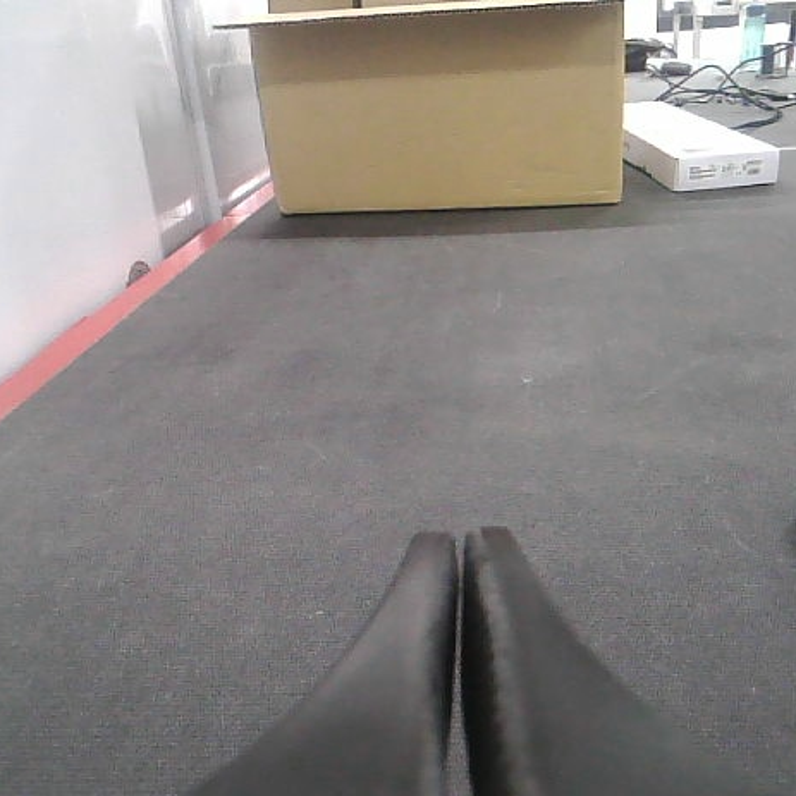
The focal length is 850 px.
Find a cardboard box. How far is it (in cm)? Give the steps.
Location: (470, 102)
Edge pixels: (261, 111), (620, 98)
Apparent size = √((620 - 261)² + (111 - 98)²) = 359 px
True size ≈ 45.4 cm
Distance = focal length · true size / apparent size = 850 · 45.4 / 359 = 107.5 cm
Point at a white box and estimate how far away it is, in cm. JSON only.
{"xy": [683, 150], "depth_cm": 116.7}
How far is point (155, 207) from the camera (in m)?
1.035
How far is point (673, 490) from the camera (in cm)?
46.3
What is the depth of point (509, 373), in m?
0.620
